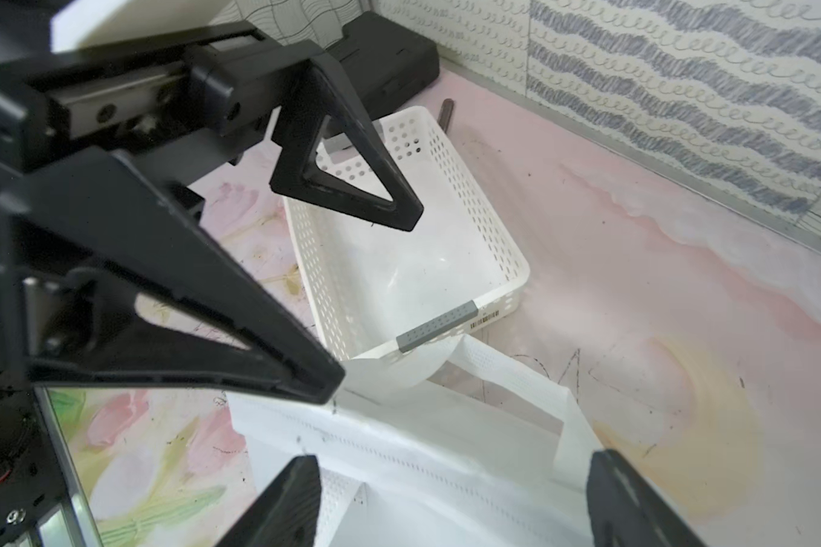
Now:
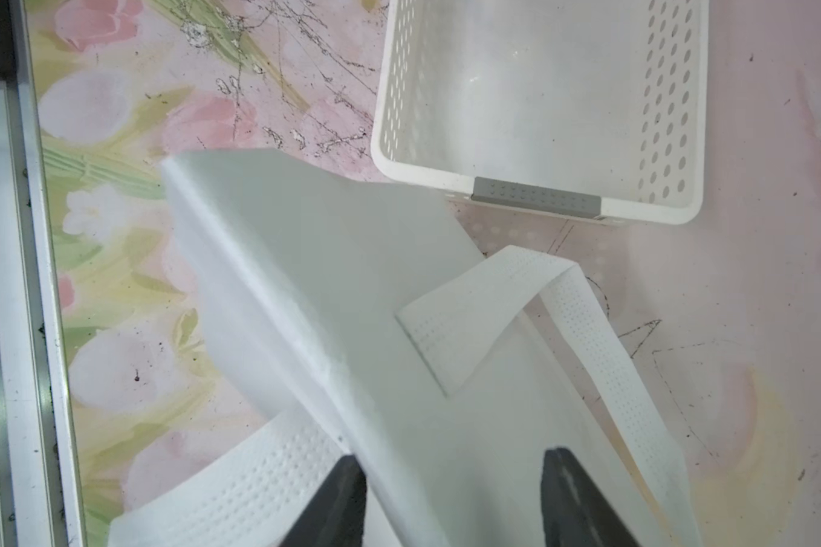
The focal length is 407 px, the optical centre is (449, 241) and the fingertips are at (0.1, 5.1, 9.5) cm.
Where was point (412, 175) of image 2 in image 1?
[356, 360]
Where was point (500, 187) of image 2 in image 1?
[412, 333]
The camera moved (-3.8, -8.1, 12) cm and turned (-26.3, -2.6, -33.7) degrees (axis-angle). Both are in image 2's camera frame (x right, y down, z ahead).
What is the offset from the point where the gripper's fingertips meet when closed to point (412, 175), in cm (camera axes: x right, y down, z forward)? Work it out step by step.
In image 1: (356, 360)
Lens distortion: small, but non-square pixels can throw off triangulation
Depth ≈ 24.5 cm
Right of the camera ≈ -2.3 cm
Down from the camera ≈ -3.7 cm
From the fingertips = (right, down, depth) - fingertips = (-2.3, -3.7, 24.5) - (0.1, 5.1, 9.5) = (-2.4, -8.8, 15.0) cm
Would the fingertips close on that exact spot? no
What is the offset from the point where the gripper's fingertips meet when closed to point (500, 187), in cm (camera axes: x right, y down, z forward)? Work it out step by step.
In image 1: (412, 333)
Lens distortion: small, but non-square pixels can throw off triangulation
Depth ≈ 25.0 cm
Right of the camera ≈ 3.1 cm
Down from the camera ≈ -3.1 cm
From the fingertips = (right, down, depth) - fingertips = (3.1, -3.1, 25.0) - (0.1, 5.1, 9.5) = (3.0, -8.2, 15.5) cm
Would the fingertips close on that exact spot? no
